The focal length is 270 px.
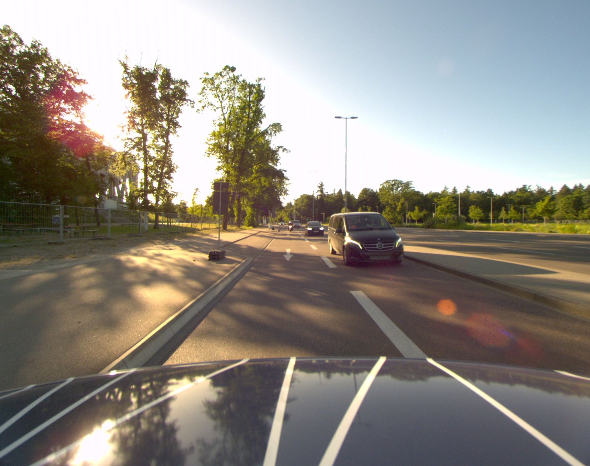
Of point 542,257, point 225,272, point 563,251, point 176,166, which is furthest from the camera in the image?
point 176,166

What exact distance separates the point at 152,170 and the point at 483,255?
3062 centimetres

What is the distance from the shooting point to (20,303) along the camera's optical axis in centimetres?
492

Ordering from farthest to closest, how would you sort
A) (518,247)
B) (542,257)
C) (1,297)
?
1. (518,247)
2. (542,257)
3. (1,297)

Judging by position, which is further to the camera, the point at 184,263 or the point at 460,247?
the point at 460,247

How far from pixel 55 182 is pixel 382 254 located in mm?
30103

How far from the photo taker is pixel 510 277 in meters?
6.62

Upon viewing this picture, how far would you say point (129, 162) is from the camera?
27.5m

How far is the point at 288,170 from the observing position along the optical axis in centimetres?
4775

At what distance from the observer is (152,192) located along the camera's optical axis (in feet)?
93.1

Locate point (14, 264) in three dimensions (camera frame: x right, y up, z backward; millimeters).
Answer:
(-8997, -1015, -8521)

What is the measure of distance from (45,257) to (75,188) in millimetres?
18490

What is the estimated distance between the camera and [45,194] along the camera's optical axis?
1039 inches

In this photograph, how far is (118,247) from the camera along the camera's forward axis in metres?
14.0

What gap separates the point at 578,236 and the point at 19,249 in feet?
116

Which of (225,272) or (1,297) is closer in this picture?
(1,297)

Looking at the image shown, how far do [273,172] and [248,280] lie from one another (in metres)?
38.4

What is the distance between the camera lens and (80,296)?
547 centimetres

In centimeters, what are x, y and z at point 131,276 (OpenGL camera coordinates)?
(-462, -121, -753)

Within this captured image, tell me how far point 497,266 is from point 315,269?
556 cm

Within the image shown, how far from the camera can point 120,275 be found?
299 inches

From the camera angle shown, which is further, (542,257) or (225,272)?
(542,257)

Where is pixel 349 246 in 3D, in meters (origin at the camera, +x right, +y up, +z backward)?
(1.90, -0.47, -9.31)
